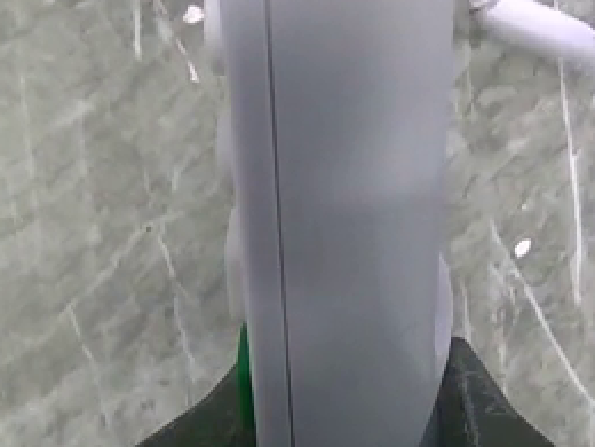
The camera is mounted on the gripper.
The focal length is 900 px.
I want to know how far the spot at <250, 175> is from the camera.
7.2 cm.
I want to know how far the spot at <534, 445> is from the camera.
9.5 cm.
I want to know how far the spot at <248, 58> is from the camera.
6.6 cm.
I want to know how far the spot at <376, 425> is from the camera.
8.6 cm.
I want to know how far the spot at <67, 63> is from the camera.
28.3 cm.
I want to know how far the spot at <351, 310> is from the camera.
7.9 cm.
